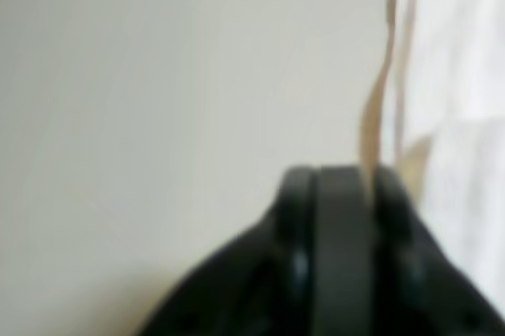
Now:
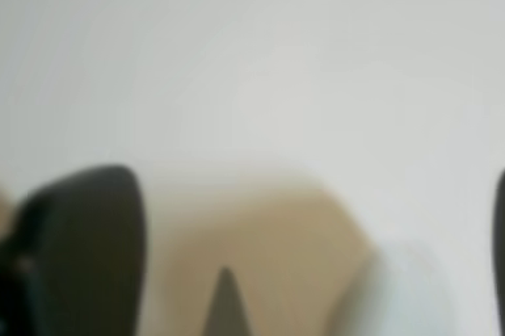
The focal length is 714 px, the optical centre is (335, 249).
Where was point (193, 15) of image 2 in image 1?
out of view
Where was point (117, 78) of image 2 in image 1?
out of view
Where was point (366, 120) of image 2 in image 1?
out of view
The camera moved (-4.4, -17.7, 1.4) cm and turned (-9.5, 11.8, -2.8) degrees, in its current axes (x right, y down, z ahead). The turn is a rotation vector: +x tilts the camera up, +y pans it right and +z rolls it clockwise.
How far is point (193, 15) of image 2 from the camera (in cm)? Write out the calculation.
Same point in image 1: out of view, so can't triangulate
Depth by eye ≈ 16.1 cm
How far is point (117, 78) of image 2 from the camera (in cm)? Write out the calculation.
Same point in image 1: out of view, so can't triangulate
Depth by eye ≈ 16.3 cm
